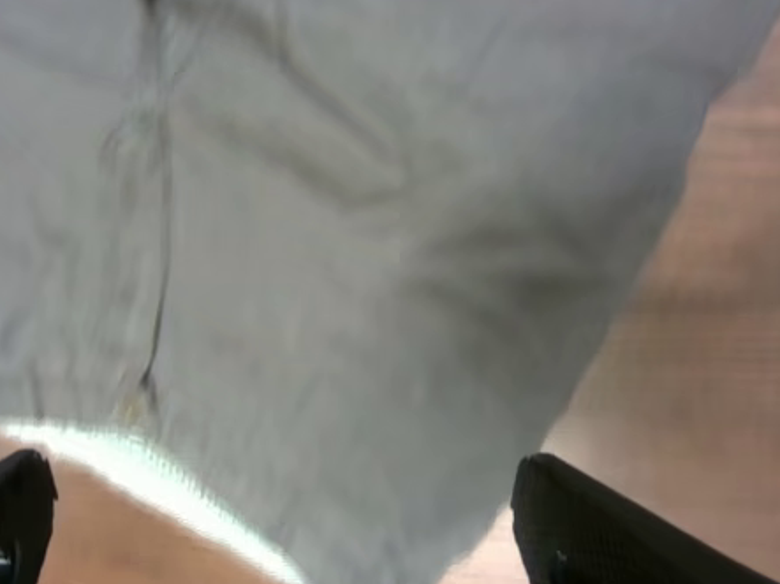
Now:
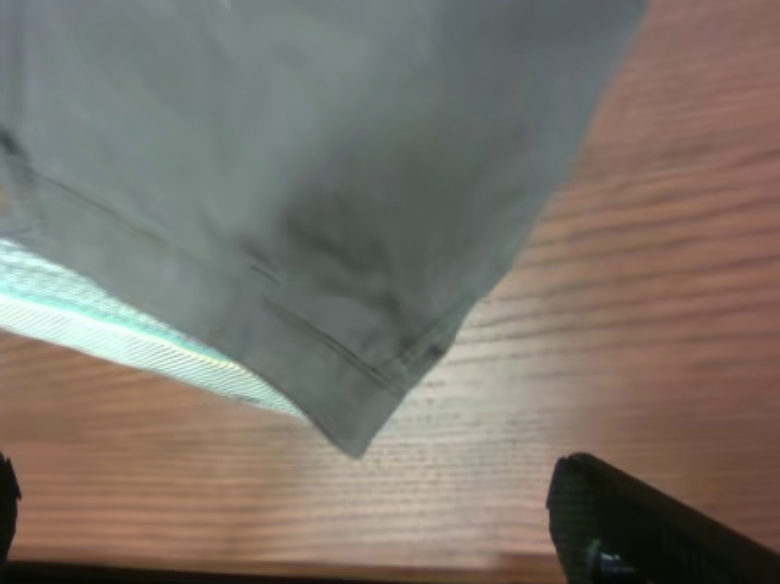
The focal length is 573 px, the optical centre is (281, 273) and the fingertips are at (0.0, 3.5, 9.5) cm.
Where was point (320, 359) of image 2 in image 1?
[340, 571]
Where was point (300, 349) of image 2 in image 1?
[326, 558]
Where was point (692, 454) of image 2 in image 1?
out of view
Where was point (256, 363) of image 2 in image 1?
[297, 556]
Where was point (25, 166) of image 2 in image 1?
[154, 395]
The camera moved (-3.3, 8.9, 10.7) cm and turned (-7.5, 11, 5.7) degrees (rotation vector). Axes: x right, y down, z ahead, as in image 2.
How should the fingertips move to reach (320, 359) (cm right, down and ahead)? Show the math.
In image 1: (340, 571)
Lens distortion: small
Corrected for the turn = (340, 571) rotated by (7.5, -11, -5.7) degrees = (253, 478)
Disparity in y = 478 − 359 = 119 px
Pixels from centre = 478 − 273 = 205 px
Depth = (focal length × move down − pixels from centre × move ahead) / disparity = (573 × 8.9 − 205 × 10.7) / 119 = (5099.7 − 2193.5) / 119 = 2906.2 / 119 = 24.4 cm
Right of the camera = (x − centre x) × depth / focal length = (320 − 281) × 24.4 / 573 = 1.7 cm
Down from the camera = (y − centre y) × depth / focal length = (359 − 273) × 24.4 / 573 = 3.7 cm
Offset = (right, down, depth) − fingertips = (1.7, 3.7, 24.4) − (0.0, 3.5, 9.5) = (1.7, 0.2, 14.9) cm
Between the fingers? no
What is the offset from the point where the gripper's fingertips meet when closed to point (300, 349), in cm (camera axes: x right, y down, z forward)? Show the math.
In image 1: (326, 558)
Lens distortion: small
Corrected for the turn = (326, 558) rotated by (7.5, -11, -5.7) degrees = (239, 469)
Disparity in y = 469 − 349 = 120 px
Pixels from centre = 469 − 273 = 196 px
Depth = (focal length × move down − pixels from centre × move ahead) / disparity = (573 × 8.9 − 196 × 10.7) / 120 = (5099.7 − 2097.2) / 120 = 3002.5 / 120 = 25.0 cm
Right of the camera = (x − centre x) × depth / focal length = (300 − 281) × 25.0 / 573 = 0.8 cm
Down from the camera = (y − centre y) × depth / focal length = (349 − 273) × 25.0 / 573 = 3.3 cm
Offset = (right, down, depth) − fingertips = (0.8, 3.3, 25.0) − (0.0, 3.5, 9.5) = (0.8, -0.2, 15.5) cm
Between the fingers? no
